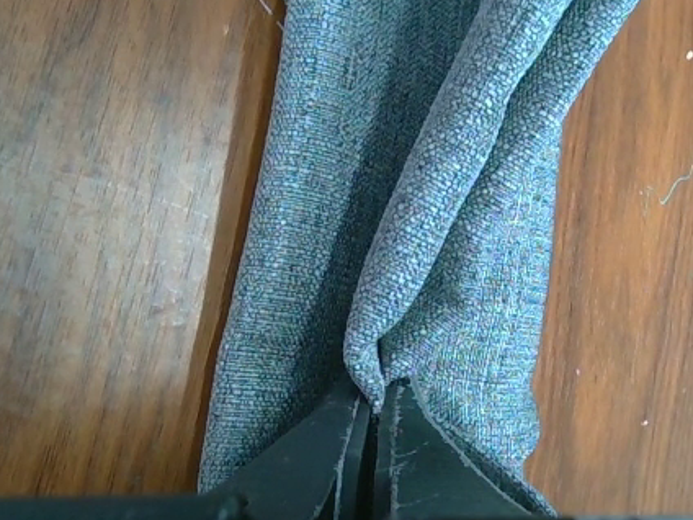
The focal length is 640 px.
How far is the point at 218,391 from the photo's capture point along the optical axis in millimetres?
130

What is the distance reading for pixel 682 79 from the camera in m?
0.25

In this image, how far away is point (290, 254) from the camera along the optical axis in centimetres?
13.3

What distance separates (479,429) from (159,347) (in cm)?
7.7

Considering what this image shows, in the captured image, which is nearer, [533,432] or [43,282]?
[43,282]

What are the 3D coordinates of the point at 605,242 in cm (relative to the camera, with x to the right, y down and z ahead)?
(9.1, -0.6, 21.5)

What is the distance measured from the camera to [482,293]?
0.506 ft

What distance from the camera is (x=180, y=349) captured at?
0.13m

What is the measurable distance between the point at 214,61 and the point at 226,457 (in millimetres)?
82

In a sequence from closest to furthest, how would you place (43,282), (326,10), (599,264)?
(43,282)
(326,10)
(599,264)

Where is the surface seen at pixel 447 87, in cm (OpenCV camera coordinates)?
(1.9, -3.2, 11.8)

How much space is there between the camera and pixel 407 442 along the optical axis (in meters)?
0.09

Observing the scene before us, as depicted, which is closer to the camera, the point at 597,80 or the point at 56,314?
the point at 56,314

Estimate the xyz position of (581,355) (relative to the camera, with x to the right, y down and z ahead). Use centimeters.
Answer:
(7.8, 3.2, 20.6)

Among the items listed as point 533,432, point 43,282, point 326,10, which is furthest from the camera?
point 533,432

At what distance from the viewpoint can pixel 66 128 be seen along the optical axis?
124mm

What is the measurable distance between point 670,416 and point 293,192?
0.613ft

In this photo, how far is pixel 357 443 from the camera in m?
0.10

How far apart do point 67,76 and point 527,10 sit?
0.279ft

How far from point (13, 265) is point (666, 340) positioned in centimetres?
21.9

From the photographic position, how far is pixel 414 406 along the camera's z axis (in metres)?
0.11

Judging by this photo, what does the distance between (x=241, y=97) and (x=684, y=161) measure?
191mm

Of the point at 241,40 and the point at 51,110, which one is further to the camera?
the point at 241,40
